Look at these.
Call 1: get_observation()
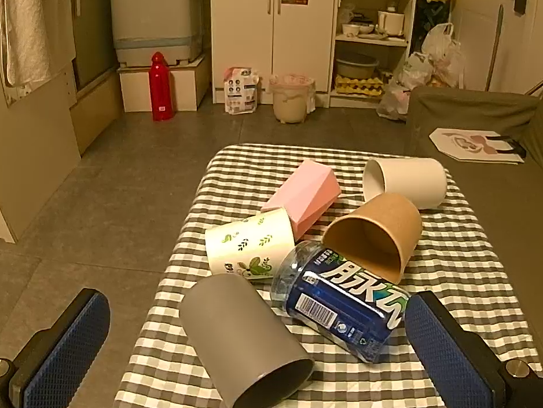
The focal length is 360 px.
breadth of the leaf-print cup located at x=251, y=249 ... 8cm.
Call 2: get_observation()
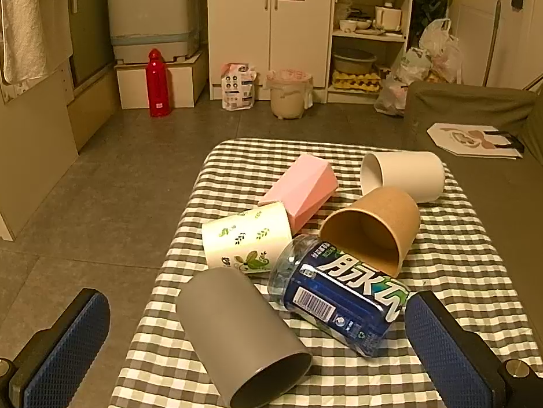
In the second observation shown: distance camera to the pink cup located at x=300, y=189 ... 40cm.
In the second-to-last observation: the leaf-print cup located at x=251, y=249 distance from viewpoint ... 32cm.
